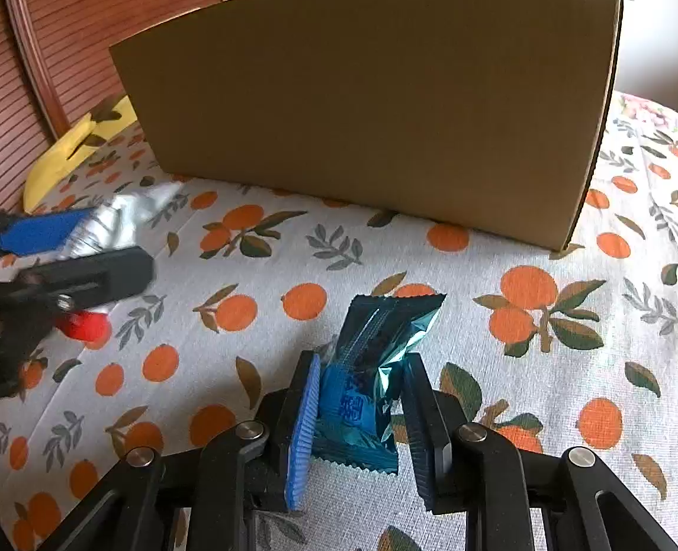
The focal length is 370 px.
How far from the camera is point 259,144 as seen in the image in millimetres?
198

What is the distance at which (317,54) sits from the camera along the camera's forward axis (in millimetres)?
136

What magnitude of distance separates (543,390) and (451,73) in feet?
0.405

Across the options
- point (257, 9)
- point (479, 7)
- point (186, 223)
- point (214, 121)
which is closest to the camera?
point (479, 7)

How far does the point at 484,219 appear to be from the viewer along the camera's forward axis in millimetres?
165

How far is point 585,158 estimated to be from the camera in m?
0.114

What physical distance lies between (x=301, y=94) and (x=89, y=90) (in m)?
0.806

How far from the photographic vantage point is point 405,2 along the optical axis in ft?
0.339

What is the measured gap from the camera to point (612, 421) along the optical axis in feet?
0.320

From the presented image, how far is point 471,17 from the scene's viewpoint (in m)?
0.097

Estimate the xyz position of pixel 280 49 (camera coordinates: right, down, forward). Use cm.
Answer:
(-2.8, -10.2, 14.2)

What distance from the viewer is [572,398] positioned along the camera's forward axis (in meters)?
0.109

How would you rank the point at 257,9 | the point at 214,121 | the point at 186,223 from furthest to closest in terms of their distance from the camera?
the point at 186,223, the point at 214,121, the point at 257,9

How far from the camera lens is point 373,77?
13.5cm

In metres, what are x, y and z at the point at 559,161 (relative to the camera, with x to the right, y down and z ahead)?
(0.088, -0.045, 0.121)

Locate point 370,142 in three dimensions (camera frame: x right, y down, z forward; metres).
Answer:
(0.015, -0.062, 0.162)

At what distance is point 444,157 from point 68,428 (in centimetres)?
21.8

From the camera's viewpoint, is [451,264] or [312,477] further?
[451,264]

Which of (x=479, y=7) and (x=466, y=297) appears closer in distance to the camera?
(x=479, y=7)

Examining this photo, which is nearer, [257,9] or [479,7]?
[479,7]

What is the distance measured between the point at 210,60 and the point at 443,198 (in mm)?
143

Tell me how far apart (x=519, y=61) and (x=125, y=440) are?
21.3 centimetres

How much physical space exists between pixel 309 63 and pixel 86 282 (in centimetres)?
12.6
